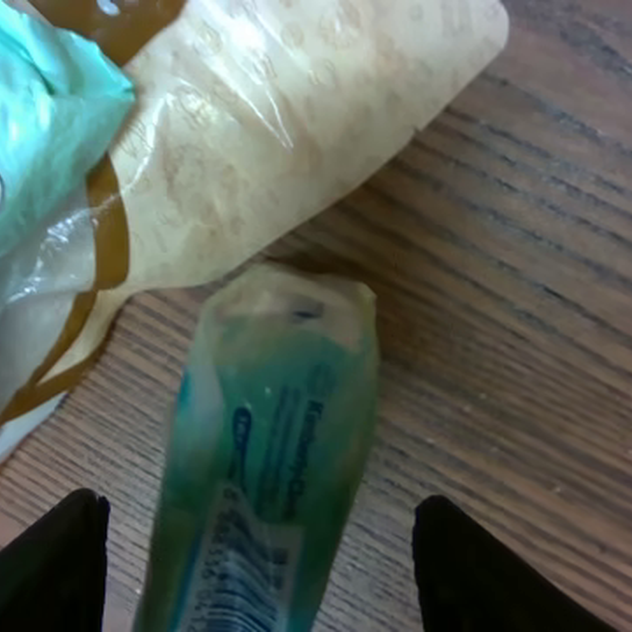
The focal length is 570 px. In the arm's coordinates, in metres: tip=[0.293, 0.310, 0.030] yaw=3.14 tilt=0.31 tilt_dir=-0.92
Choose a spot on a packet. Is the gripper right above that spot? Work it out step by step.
Packet: at (276, 395)
Where the gripper would land: (272, 522)
Error right in the image ≈ 0.004 m
Error up in the image ≈ 0.028 m
Image right, in the arm's axes = (cos(yaw), sin(yaw)) = (cos(3.14), sin(3.14)) = (-1.000, 0.002)
Image up, in the arm's axes = (-sin(yaw), cos(yaw)) = (-0.002, -1.000)
Move = error right · image right + error up · image up = 0.004 · (-1.000, 0.002) + 0.028 · (-0.002, -1.000) = (-0.004, -0.028) m
New position = tip + move = (0.293, 0.310) + (-0.004, -0.028) = (0.289, 0.282) m
Length of the move = √((-0.004)² + (-0.028)²) = 0.028 m
Lined up (within 0.02 m)? 0.028 ≥ 0.02, so no
